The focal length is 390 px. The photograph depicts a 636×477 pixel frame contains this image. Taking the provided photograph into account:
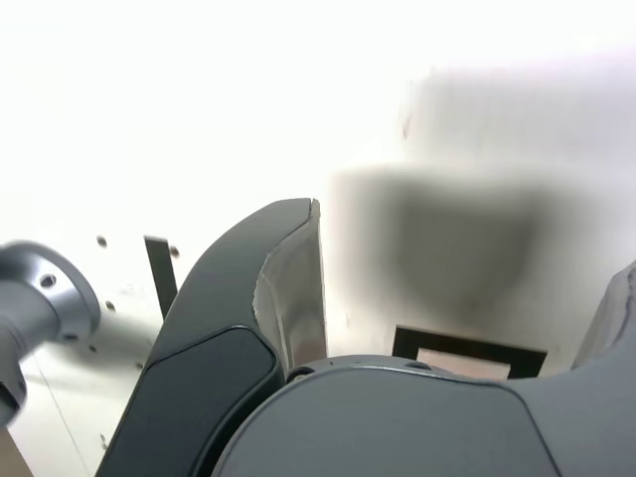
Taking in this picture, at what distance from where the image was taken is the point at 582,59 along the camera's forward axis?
0.174 meters

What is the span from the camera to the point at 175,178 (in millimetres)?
259

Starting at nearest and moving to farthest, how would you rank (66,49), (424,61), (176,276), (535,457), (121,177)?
1. (535,457)
2. (424,61)
3. (66,49)
4. (121,177)
5. (176,276)

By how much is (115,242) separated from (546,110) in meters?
0.298

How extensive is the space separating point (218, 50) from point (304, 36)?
0.164ft

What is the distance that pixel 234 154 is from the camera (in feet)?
0.786

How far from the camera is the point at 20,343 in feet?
0.968

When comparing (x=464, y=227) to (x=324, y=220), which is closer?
(x=464, y=227)

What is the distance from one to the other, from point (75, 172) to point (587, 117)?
0.318 m

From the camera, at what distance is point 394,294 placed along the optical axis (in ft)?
0.849

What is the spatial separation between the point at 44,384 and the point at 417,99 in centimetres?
48.4

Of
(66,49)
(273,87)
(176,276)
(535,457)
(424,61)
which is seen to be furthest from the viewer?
(176,276)

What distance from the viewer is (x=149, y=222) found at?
11.11 inches

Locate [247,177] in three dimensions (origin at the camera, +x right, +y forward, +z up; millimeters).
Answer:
(-42, 245, 39)

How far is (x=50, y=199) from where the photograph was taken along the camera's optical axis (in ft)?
0.972

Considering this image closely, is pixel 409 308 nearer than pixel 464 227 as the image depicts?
No

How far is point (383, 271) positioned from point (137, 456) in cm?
20.9

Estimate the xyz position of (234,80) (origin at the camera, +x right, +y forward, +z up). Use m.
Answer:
(-0.046, 0.218, 0.089)

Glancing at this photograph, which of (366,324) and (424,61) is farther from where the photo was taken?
(366,324)

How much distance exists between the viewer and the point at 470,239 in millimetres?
228

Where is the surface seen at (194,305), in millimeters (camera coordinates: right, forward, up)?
(-25, 80, -14)

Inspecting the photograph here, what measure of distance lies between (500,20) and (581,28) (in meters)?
0.034

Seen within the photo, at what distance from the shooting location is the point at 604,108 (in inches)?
7.12
